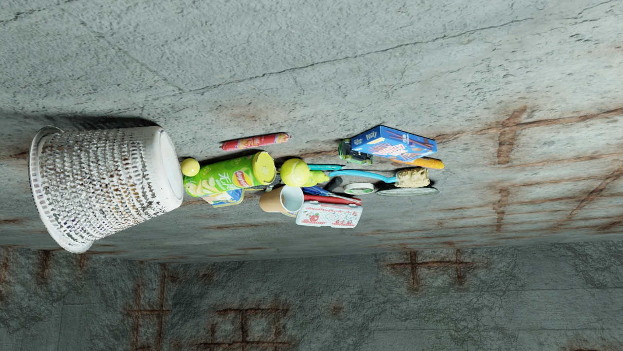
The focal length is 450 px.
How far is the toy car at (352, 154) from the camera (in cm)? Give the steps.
Edge pixels: (339, 142), (371, 164)
True size across the view ≈ 7.8 cm
Apparent size = sqrt((371 - 339)^2 + (164 - 142)^2) = 39 px
Distance = focal length * true size / apparent size = 450 * 7.8 / 39 = 90.0 cm
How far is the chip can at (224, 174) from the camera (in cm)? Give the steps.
Edge pixels: (183, 184), (275, 165)
True size across the view ≈ 20.7 cm
Apparent size = sqrt((275 - 183)^2 + (184 - 165)^2) = 94 px
Distance = focal length * true size / apparent size = 450 * 20.7 / 94 = 99.1 cm
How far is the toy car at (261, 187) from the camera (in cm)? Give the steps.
Edge pixels: (246, 191), (279, 172)
True size across the view ≈ 9.1 cm
Apparent size = sqrt((279 - 246)^2 + (191 - 172)^2) = 38 px
Distance = focal length * true size / apparent size = 450 * 9.1 / 38 = 107.8 cm
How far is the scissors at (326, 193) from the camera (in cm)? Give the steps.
Edge pixels: (302, 188), (360, 200)
True size across the view ≈ 16.3 cm
Apparent size = sqrt((360 - 302)^2 + (200 - 188)^2) = 59 px
Distance = focal length * true size / apparent size = 450 * 16.3 / 59 = 124.3 cm
